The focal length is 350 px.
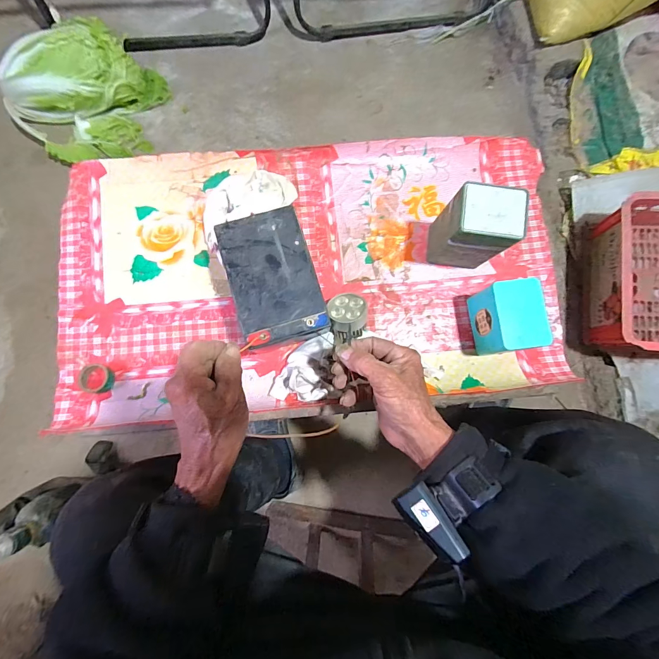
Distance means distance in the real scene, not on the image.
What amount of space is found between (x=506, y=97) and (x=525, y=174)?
532 millimetres

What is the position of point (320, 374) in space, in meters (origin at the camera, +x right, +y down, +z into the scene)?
(-0.011, 0.060, 0.462)

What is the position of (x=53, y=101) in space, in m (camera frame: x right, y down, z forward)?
(-0.604, -0.498, 0.768)

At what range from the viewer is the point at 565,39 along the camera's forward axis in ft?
2.703

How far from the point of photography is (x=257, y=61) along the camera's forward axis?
874mm

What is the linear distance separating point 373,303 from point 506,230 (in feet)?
0.611

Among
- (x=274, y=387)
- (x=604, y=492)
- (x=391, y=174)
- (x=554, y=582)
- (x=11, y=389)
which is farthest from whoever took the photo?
(x=11, y=389)

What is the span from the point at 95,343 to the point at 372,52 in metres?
0.958

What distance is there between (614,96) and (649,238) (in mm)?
362

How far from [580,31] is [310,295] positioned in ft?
3.253

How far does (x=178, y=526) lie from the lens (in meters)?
0.278

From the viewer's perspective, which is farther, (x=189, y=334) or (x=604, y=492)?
(x=189, y=334)

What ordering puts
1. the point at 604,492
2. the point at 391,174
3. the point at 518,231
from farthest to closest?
the point at 391,174
the point at 518,231
the point at 604,492

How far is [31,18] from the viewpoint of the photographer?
0.879 metres

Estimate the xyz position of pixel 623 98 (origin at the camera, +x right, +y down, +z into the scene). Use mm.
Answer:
(714, -561, 851)

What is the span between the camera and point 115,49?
76.7 cm

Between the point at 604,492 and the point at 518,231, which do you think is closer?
the point at 604,492

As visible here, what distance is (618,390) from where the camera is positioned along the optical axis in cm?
77.0

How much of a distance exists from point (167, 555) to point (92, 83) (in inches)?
37.34

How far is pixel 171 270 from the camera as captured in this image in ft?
1.614

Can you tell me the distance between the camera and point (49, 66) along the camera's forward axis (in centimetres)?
73.7

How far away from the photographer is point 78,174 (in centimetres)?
50.0

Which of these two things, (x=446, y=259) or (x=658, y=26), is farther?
(x=658, y=26)
